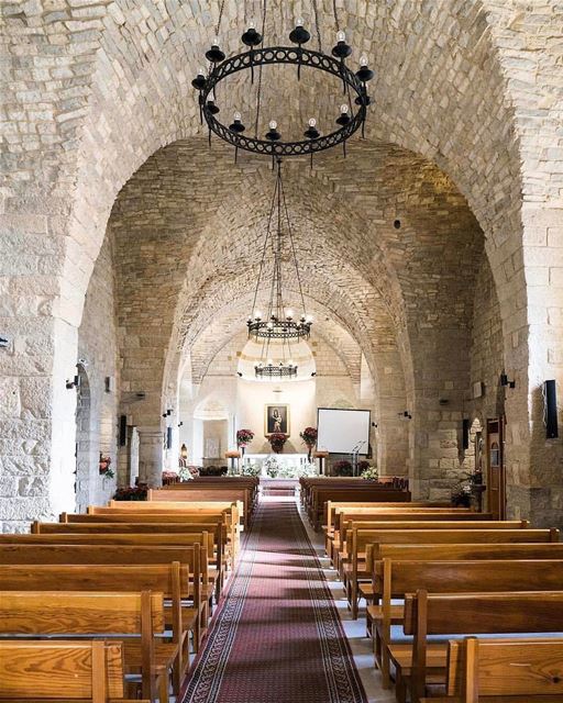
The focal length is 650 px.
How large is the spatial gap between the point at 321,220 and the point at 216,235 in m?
2.19

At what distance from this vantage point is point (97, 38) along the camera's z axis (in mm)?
6309

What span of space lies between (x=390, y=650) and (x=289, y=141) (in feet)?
28.0

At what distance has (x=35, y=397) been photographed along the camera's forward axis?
21.6 feet

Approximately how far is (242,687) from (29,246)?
480cm

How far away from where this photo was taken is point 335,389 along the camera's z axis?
2583cm

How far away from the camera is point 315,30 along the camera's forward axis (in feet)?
25.0

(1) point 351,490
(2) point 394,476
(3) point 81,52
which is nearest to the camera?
(3) point 81,52

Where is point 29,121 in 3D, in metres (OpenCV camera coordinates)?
(-2.56, -2.34, 6.62)

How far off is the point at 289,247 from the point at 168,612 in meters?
13.1

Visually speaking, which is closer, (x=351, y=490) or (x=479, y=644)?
(x=479, y=644)

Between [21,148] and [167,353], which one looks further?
[167,353]

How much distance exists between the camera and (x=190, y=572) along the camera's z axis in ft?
15.8

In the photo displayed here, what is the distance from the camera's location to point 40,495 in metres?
6.48

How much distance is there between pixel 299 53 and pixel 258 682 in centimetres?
485

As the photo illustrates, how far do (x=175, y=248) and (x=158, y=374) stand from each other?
8.79 ft

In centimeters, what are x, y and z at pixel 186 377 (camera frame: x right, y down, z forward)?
(-363, 99, 2491)

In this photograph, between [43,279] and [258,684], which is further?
[43,279]

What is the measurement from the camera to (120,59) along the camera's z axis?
21.9 feet

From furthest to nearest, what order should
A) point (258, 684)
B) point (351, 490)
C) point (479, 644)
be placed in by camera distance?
point (351, 490)
point (258, 684)
point (479, 644)

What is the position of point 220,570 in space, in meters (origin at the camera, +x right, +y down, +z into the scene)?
(-0.56, 2.00, 5.95)

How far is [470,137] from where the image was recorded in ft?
24.7

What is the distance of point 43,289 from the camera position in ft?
21.9
